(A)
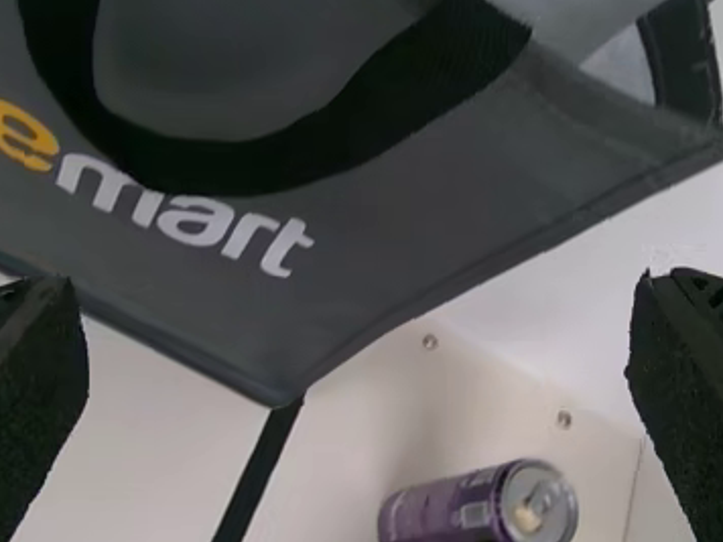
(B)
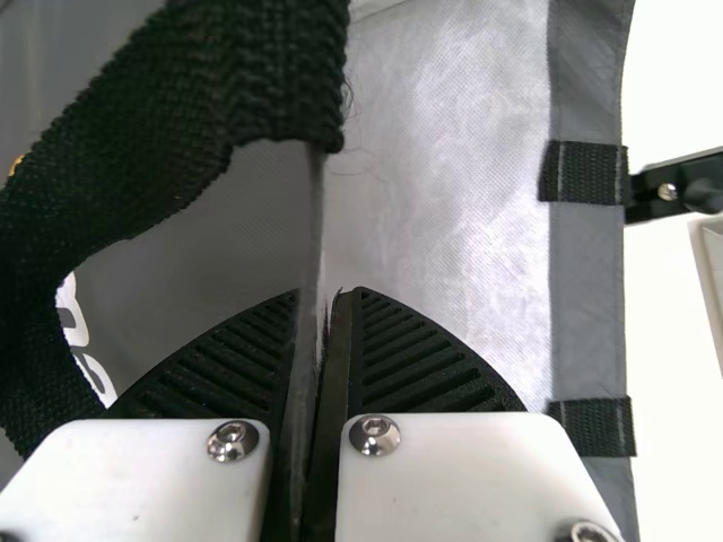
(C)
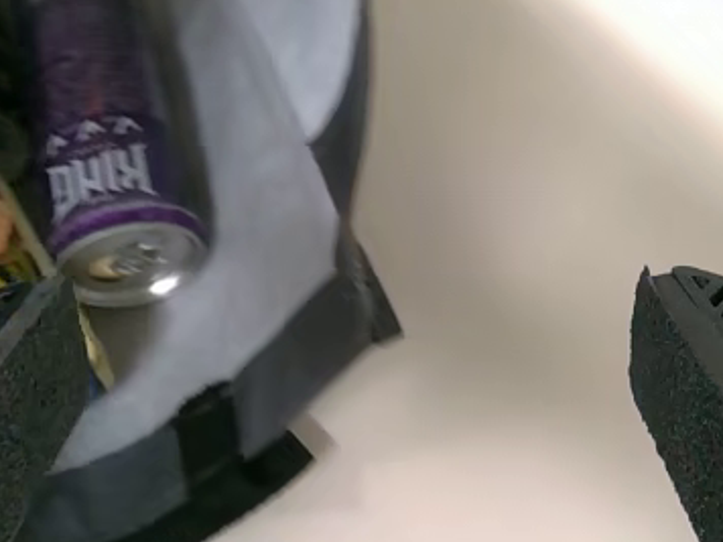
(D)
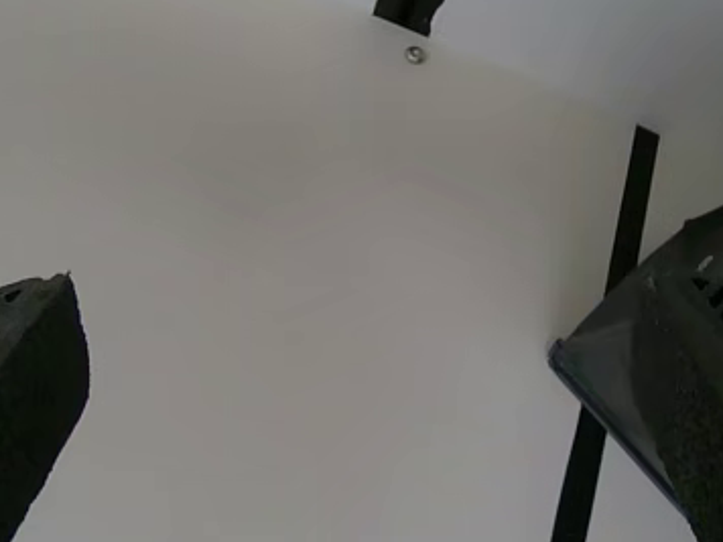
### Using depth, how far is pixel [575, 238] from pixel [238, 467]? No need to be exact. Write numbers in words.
twenty-four centimetres

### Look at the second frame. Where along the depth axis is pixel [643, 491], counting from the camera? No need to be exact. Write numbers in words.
forty-two centimetres

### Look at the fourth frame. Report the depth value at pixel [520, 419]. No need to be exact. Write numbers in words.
forty-four centimetres

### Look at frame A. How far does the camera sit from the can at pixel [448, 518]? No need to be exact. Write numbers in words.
forty-nine centimetres

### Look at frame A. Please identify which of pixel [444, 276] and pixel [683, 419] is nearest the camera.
pixel [683, 419]

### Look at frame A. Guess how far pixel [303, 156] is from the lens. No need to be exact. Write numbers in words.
twenty-nine centimetres

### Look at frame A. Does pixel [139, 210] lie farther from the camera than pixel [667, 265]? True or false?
false

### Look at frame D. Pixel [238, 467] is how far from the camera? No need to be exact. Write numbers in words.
forty-one centimetres

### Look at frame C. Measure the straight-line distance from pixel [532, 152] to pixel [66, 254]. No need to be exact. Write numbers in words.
twenty centimetres

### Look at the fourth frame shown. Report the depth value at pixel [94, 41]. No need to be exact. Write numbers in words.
forty-eight centimetres

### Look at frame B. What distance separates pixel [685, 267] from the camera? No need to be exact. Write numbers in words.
forty-seven centimetres

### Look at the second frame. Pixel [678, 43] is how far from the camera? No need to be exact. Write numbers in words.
thirty-eight centimetres

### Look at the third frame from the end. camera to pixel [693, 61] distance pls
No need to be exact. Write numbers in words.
thirty-eight centimetres

